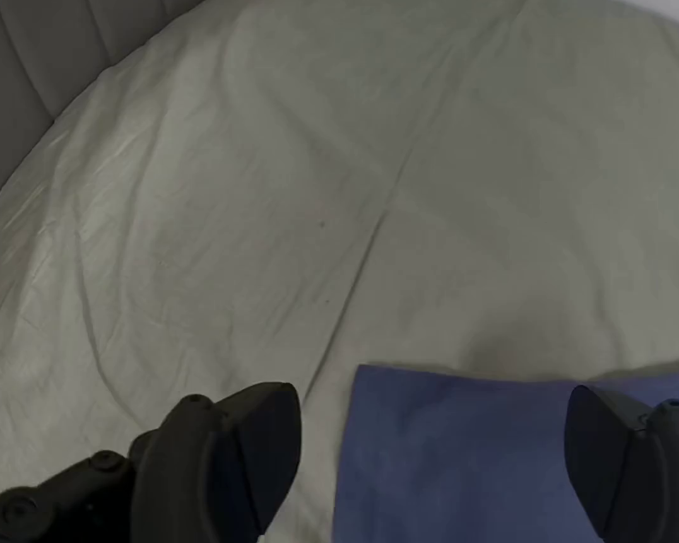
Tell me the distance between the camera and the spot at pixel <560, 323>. 18.3 centimeters.
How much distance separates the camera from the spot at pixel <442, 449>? 16.5 centimeters.
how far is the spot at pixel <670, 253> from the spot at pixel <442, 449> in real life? 21.9 centimeters.
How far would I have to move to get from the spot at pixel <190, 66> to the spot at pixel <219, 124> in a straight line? 17.0 centimeters.
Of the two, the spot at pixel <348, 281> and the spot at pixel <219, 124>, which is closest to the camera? The spot at pixel <348, 281>.
